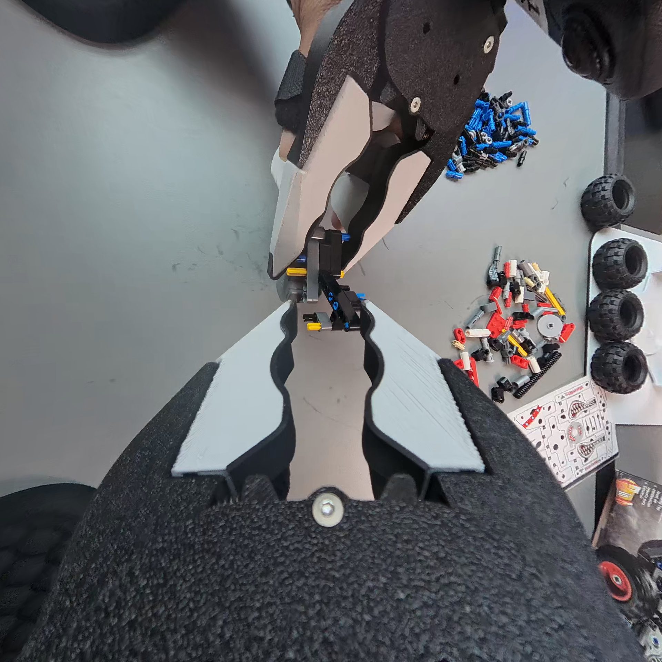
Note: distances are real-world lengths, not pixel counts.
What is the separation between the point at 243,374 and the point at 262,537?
0.05 m

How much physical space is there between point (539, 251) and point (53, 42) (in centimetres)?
44.1

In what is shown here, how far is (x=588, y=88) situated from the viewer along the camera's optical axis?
0.33m

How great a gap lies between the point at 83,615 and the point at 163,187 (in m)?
0.23

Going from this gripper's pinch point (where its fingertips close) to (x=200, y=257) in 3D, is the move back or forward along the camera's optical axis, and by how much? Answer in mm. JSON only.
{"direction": "forward", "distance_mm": 56}

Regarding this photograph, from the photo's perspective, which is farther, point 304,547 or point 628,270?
point 628,270

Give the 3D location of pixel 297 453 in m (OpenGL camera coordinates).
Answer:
(-0.027, -0.099, -0.223)

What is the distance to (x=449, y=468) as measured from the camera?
6.3 cm

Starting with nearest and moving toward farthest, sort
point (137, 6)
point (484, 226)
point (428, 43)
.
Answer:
point (428, 43) < point (137, 6) < point (484, 226)

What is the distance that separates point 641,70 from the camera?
0.261 ft

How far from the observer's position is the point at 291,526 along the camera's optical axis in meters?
0.05

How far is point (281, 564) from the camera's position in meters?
0.04

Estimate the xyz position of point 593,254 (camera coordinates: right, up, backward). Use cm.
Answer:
(30.0, 8.7, -31.7)

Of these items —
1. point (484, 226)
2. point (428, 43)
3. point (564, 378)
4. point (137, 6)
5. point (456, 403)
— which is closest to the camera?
point (456, 403)

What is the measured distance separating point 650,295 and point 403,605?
1.583ft

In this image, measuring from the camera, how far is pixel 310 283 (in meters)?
0.17

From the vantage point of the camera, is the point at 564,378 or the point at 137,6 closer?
the point at 137,6

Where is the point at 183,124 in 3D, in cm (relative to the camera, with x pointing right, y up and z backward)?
(-11.1, 15.4, -20.8)

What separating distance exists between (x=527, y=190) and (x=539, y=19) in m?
0.23

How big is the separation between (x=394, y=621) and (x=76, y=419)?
0.23 meters

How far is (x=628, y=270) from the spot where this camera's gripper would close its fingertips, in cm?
37.2

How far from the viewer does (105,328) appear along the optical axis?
190mm

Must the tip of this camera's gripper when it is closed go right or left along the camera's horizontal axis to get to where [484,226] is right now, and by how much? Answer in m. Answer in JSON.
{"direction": "right", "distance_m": 0.156}

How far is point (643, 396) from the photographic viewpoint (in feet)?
1.09

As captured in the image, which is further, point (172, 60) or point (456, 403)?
point (172, 60)

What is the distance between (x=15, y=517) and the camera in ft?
0.52

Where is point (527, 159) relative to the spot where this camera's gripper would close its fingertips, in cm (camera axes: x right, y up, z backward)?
(21.2, 17.0, -14.7)
